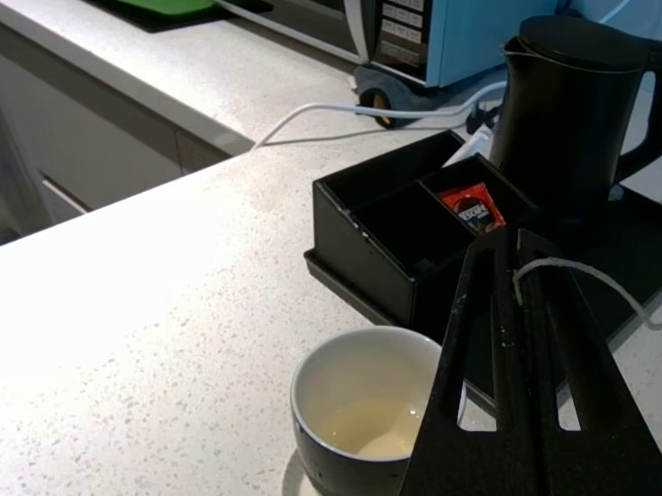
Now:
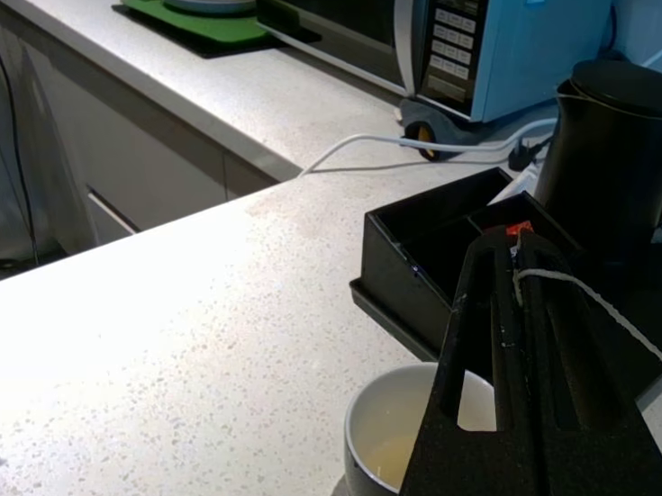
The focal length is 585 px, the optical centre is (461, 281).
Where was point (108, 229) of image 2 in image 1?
[65, 215]
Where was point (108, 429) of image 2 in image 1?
[59, 412]
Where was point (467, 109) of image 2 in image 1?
[421, 74]
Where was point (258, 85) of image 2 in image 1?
[207, 59]
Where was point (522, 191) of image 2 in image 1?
[475, 153]
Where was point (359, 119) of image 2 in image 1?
[313, 89]
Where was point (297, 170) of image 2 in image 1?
[250, 144]
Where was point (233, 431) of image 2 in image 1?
[189, 407]
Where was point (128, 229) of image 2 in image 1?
[81, 212]
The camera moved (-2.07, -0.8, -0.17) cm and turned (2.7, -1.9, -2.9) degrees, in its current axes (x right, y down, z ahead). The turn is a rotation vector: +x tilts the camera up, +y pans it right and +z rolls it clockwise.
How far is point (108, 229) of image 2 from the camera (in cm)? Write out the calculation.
Same point in image 1: (65, 215)
Lens distortion: small
Corrected for the turn = (65, 215) rotated by (-2.7, 1.9, 2.9) degrees = (98, 225)
Shift in x = 98 − 108 = -10 px
Pixels from centre = 98 − 461 = -363 px
Depth = (focal length × move right − pixels from centre × move ahead) ÷ shift = (585 × (-2.07) − (-363) × (-0.17)) ÷ (-10) = (-1210.95 − 61.71) ÷ (-10) = -1272.66 ÷ (-10) = 127.3 cm
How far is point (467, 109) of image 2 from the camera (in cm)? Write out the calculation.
Same point in image 1: (421, 74)
Lens distortion: small
Corrected for the turn = (421, 74) rotated by (-2.7, 1.9, 2.9) degrees = (451, 104)
Shift in x = 451 − 467 = -16 px
Pixels from centre = 451 − 461 = -10 px
Depth = (focal length × move right − pixels from centre × move ahead) ÷ shift = (585 × (-2.07) − (-10) × (-0.17)) ÷ (-16) = (-1210.95 − 1.7) ÷ (-16) = -1212.65 ÷ (-16) = 75.8 cm
